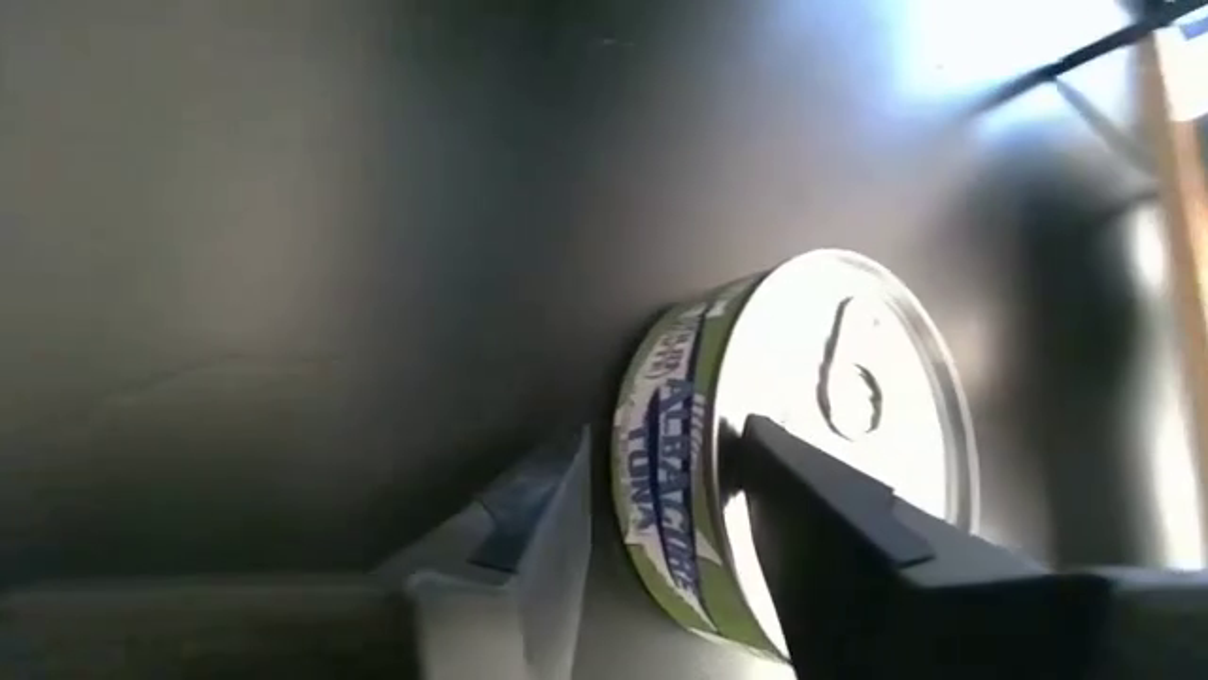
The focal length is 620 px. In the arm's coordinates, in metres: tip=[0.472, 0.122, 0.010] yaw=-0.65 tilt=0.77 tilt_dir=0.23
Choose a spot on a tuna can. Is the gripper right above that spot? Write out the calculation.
Tuna can: at (661, 475)
Spot straight below the gripper: (672, 444)
Offset right in the image ≈ -0.004 m
Offset up in the image ≈ -0.005 m
Image right, in the arm's axes = (cos(yaw), sin(yaw)) = (cos(-0.65), sin(-0.65)) = (0.796, -0.605)
Image up, in the arm's axes = (-sin(yaw), cos(yaw)) = (0.605, 0.796)
Move = offset right * image right + offset up * image up = -0.004 * (0.796, -0.605) + (-0.005) * (0.605, 0.796) = (-0.006, -0.002) m
Goal = tip + move = (0.472, 0.122) + (-0.006, -0.002) = (0.466, 0.120) m
Length of the move = sqrt((-0.006)^2 + (-0.002)^2) = 0.006 m
Lined up (within 0.02 m)? 0.006 < 0.02, so yes
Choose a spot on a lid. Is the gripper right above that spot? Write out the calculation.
Lid: at (850, 380)
Spot straight below the gripper: (672, 444)
Offset right in the image ≈ 0.032 m
Offset up in the image ≈ 0.012 m
Image right, in the arm's axes = (cos(yaw), sin(yaw)) = (cos(-0.65), sin(-0.65)) = (0.796, -0.605)
Image up, in the arm's axes = (-sin(yaw), cos(yaw)) = (0.605, 0.796)
Move = offset right * image right + offset up * image up = 0.032 * (0.796, -0.605) + 0.012 * (0.605, 0.796) = (0.033, -0.010) m
Goal = tip + move = (0.472, 0.122) + (0.033, -0.010) = (0.505, 0.112) m
Length of the move = sqrt(0.033^2 + (-0.010)^2) = 0.034 m
Lined up (within 0.02 m)? 0.034 >= 0.02, so no
